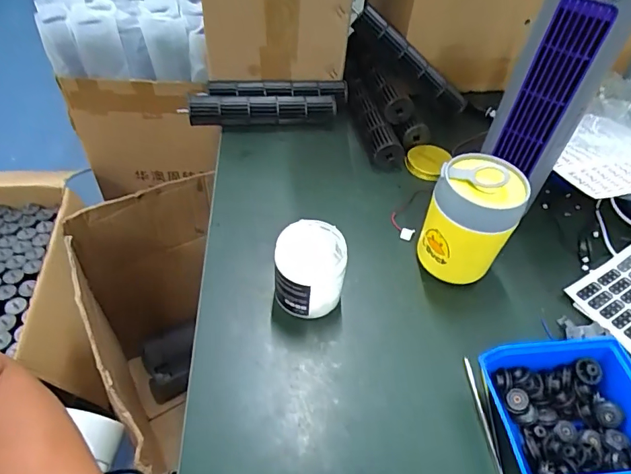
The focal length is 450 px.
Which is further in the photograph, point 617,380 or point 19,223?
point 19,223

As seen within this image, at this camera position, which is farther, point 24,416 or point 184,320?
point 184,320

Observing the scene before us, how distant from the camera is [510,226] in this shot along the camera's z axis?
18.18 inches

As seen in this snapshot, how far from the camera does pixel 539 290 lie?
539 mm

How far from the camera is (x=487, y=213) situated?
452 millimetres

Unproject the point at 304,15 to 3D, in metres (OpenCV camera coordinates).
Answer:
(-0.018, -0.357, 0.724)

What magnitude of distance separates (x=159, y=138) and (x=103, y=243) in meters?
0.417

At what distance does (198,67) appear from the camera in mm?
1158

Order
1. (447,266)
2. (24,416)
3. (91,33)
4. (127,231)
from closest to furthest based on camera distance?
(24,416)
(447,266)
(127,231)
(91,33)

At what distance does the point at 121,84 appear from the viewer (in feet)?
4.069

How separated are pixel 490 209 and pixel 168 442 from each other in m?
0.965

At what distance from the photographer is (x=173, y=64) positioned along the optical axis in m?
1.199

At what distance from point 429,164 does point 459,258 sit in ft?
0.698

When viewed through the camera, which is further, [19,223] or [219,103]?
[19,223]

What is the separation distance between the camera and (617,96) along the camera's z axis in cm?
76.9

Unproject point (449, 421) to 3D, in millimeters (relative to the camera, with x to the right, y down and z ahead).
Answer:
(127, 176, 426)

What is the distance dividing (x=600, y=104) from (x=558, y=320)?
45.8 cm

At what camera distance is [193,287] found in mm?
1167

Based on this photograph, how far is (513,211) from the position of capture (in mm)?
448

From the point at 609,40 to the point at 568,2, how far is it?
5.4 cm

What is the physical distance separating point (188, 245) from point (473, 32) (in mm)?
773

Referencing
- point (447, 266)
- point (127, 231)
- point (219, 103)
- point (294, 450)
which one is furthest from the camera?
point (127, 231)

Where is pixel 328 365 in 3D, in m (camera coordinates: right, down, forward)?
(0.013, 0.131, 0.455)
